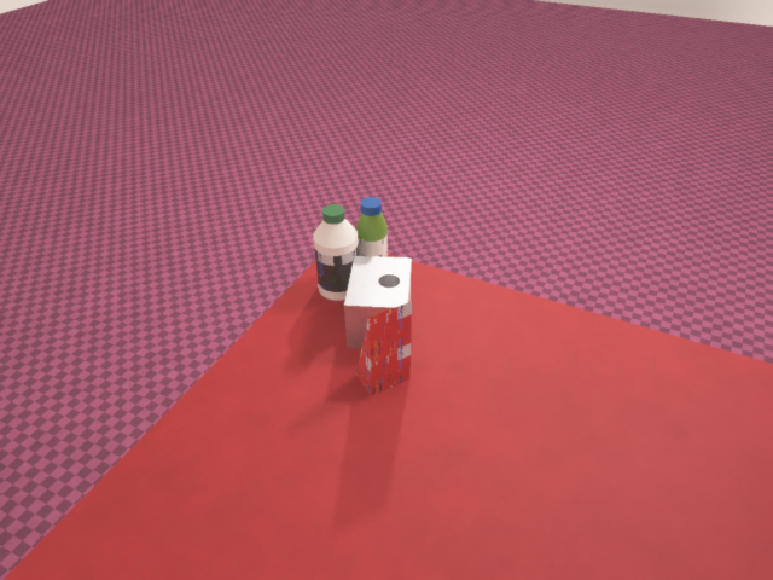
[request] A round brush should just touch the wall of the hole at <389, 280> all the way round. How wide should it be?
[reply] 3 centimetres
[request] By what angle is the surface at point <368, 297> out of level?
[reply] 0 deg
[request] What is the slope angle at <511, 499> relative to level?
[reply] 0 deg
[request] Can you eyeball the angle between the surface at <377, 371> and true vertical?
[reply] 0 deg
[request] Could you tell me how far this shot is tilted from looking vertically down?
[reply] 51 deg
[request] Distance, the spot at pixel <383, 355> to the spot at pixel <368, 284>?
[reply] 12 centimetres
